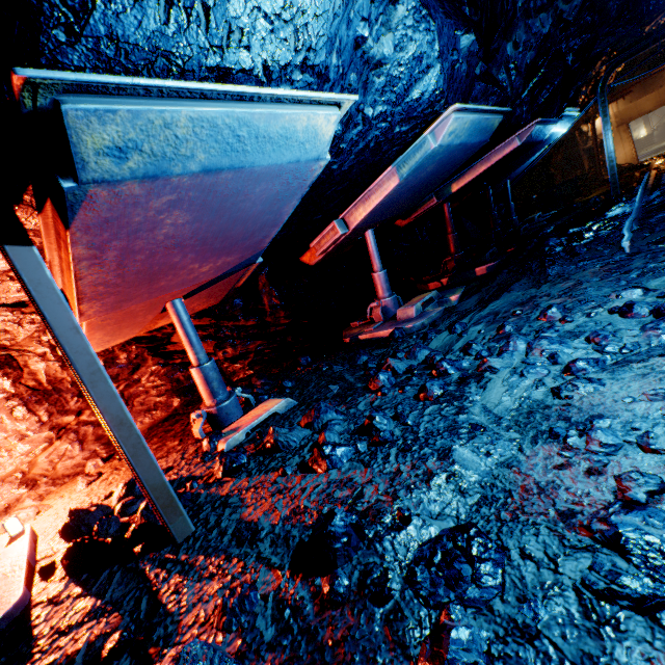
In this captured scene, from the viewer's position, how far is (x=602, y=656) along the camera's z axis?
884 mm

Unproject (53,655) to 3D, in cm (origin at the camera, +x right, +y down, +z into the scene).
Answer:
(-126, 146, 151)

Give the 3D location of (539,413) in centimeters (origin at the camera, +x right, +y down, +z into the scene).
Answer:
(125, 48, 200)

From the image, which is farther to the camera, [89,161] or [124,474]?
[124,474]

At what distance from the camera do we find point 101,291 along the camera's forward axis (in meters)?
2.27

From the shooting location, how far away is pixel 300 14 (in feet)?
5.44

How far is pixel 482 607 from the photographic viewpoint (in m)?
1.11

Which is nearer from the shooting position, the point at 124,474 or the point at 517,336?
the point at 517,336

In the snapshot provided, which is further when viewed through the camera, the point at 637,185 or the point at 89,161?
the point at 637,185

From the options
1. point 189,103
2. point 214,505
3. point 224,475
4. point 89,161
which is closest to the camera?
point 89,161

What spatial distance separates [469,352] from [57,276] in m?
3.33

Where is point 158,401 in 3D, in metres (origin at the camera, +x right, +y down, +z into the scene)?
(-2.74, 1.09, 5.23)

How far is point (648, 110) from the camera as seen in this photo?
17.3m

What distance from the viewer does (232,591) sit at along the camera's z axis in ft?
4.77

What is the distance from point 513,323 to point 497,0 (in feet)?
13.8

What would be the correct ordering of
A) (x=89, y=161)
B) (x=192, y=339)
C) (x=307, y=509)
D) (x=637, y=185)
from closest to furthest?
(x=89, y=161), (x=307, y=509), (x=192, y=339), (x=637, y=185)

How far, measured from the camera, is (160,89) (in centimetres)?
136

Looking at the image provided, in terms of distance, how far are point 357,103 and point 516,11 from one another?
3.10 metres

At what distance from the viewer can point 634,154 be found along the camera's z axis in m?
18.4

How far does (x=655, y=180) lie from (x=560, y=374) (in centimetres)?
1121

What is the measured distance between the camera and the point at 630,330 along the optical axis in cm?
250

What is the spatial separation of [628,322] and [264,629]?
128 inches

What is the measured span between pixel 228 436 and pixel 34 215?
6.85 feet
